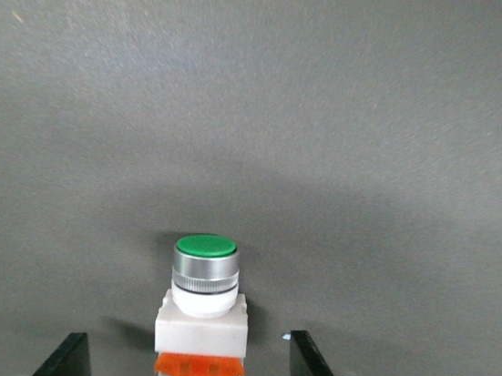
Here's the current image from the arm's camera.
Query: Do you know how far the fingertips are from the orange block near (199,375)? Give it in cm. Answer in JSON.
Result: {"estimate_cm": 2.3}
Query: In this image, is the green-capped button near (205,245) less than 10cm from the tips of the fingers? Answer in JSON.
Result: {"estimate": true}
